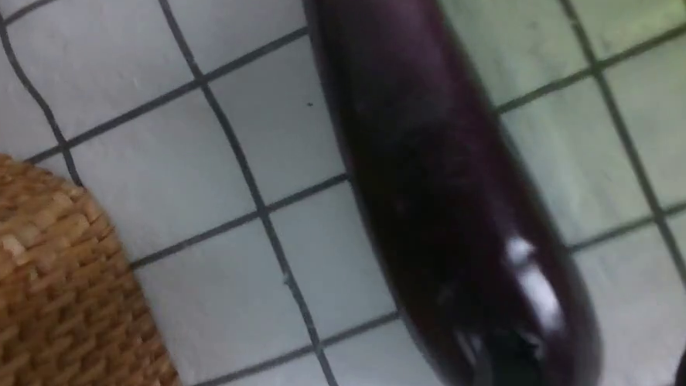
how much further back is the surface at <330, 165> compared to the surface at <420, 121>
47 mm.
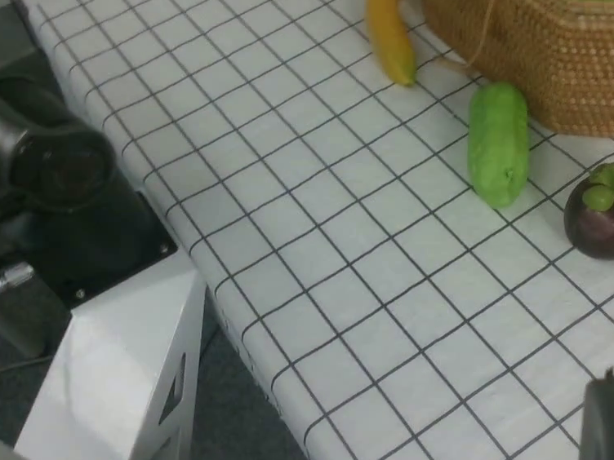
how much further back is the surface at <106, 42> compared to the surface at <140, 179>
134 mm.
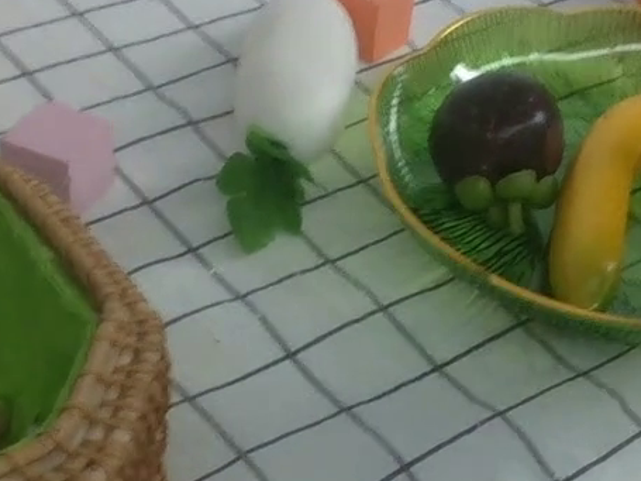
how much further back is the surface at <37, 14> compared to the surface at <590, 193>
175 mm.
